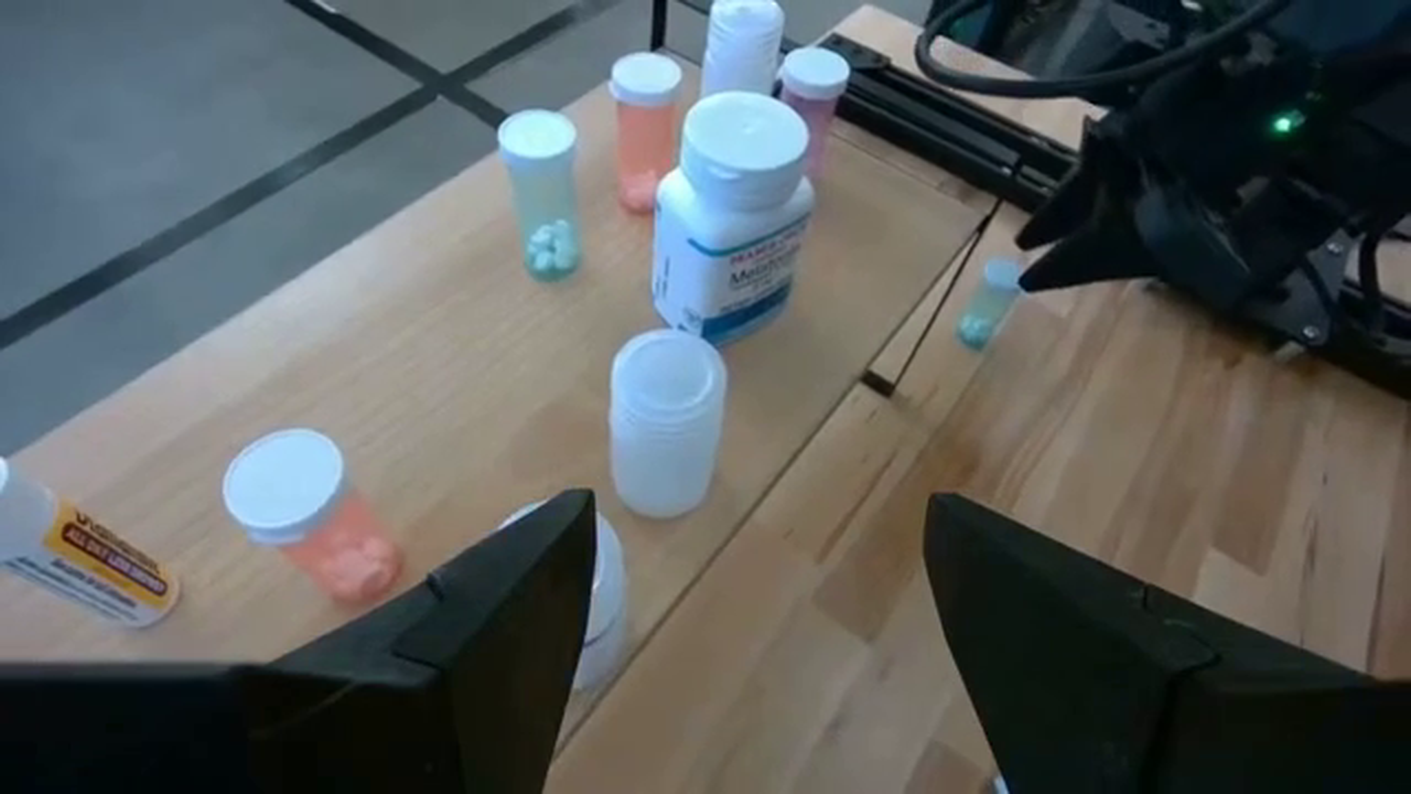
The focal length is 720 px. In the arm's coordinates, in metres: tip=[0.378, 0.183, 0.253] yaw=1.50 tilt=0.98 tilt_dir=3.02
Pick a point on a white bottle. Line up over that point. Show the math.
White bottle: at (737, 190)
Spot straight below the gripper: (713, 710)
Offset right in the picture ~ 0.001 m
Offset up in the picture ~ 0.132 m
Picture right, in the arm's axes = (cos(yaw), sin(yaw)) = (cos(1.50), sin(1.50)) = (0.071, 0.997)
Picture up, in the arm's axes = (-sin(yaw), cos(yaw)) = (-0.997, 0.071)
Move = offset right * picture right + offset up * picture up = 0.001 * (0.071, 0.997) + 0.132 * (-0.997, 0.071) = (-0.132, 0.010) m
New position = tip + move = (0.378, 0.183) + (-0.132, 0.010) = (0.246, 0.193) m
Distance to move = sqrt((-0.132)**2 + 0.010**2) = 0.132 m
Lined up already (within 0.02 m)? 0.132 >= 0.02, so no
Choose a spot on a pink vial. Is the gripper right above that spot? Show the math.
Pink vial: at (296, 506)
Spot straight below the gripper: (713, 710)
Offset right in the picture ~ -0.102 m
Offset up in the picture ~ 0.029 m
Picture right, in the arm's axes = (cos(yaw), sin(yaw)) = (cos(1.50), sin(1.50)) = (0.071, 0.997)
Picture up, in the arm's axes = (-sin(yaw), cos(yaw)) = (-0.997, 0.071)
Move = offset right * picture right + offset up * picture up = -0.102 * (0.071, 0.997) + 0.029 * (-0.997, 0.071) = (-0.036, -0.100) m
New position = tip + move = (0.378, 0.183) + (-0.036, -0.100) = (0.342, 0.083) m
Distance to move = sqrt((-0.036)**2 + (-0.100)**2) = 0.106 m
Lined up (within 0.02 m)? 0.106 >= 0.02, so no
